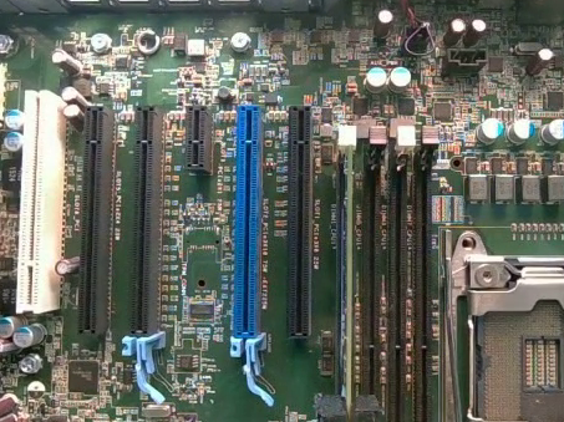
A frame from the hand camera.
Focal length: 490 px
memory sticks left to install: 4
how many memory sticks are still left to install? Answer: there are 4 memory sticks left to install.
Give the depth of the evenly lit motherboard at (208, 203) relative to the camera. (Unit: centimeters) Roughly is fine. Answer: 20 centimeters
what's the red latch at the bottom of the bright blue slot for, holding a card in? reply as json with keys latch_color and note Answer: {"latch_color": "light blue", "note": "the latch there is light blue, not red, and it looks like the kind that holds a card in"}
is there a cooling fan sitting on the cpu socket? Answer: no, there's no fan on the cpu socket.
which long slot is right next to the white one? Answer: a long black slot
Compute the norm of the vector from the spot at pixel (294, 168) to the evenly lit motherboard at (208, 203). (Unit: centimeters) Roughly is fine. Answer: 4 centimeters
